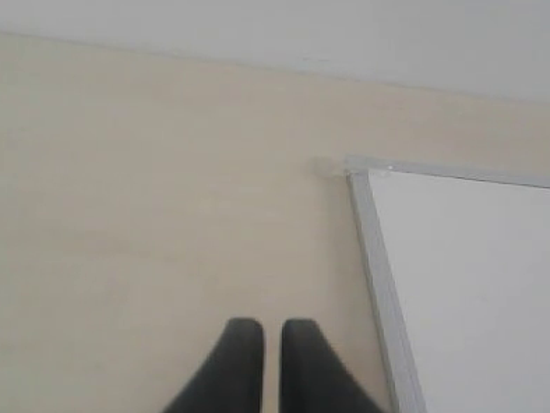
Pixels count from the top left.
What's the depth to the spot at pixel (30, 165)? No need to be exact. Estimated at 475 mm.
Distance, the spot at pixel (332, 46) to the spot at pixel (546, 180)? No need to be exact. 227 mm or so.
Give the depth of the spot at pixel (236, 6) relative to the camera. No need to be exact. That's 619 mm.
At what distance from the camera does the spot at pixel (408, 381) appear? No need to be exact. It's about 357 mm away.
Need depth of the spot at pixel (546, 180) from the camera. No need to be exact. Close to 544 mm.
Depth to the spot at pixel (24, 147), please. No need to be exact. The depth is 492 mm.
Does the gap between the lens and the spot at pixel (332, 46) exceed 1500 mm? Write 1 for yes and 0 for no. 0
